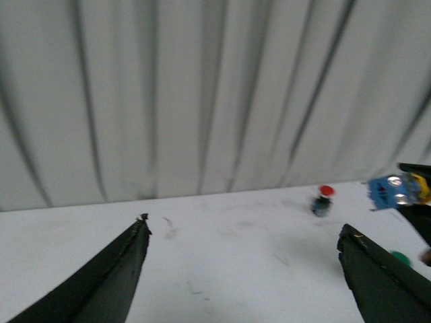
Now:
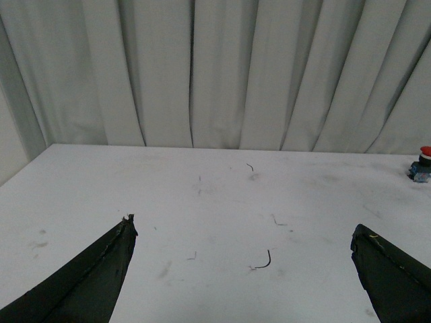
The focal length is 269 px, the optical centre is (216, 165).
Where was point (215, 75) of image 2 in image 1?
[120, 135]
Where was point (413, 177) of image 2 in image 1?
[315, 213]
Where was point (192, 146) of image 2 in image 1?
[106, 201]
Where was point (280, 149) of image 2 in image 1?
[198, 193]
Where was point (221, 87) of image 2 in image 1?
[128, 146]
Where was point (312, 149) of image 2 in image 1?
[228, 190]
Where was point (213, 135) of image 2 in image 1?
[127, 189]
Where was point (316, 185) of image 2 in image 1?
[231, 235]
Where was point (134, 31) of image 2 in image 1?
[15, 95]
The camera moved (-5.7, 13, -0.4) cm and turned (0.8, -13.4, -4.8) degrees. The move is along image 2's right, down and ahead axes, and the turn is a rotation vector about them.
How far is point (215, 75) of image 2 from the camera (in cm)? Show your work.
Match in image 1: (120, 135)
Lens distortion: small
Without the rotation = (120, 135) rotated by (-0.8, 13.4, 4.8) degrees = (189, 135)
Parallax in y = 135 - 75 = 60 px
Pixels from centre = 135 - 165 = -30 px
Depth = (focal length × move down - pixels from centre × move ahead) / parallax = (269 × 13 - (-30) × (-0.4)) / 60 = (3497 - 12) / 60 = 3485 / 60 = 58.1 cm
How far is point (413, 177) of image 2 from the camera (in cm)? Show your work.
Match in image 1: (315, 213)
Lens distortion: small
Without the rotation = (315, 213) rotated by (-0.8, 13.4, 4.8) degrees = (390, 235)
Parallax in y = 235 - 177 = 58 px
Pixels from centre = 235 - 165 = 70 px
Depth = (focal length × move down - pixels from centre × move ahead) / parallax = (269 × 13 - 70 × (-0.4)) / 58 = (3497 - (-28)) / 58 = 3525 / 58 = 60.8 cm
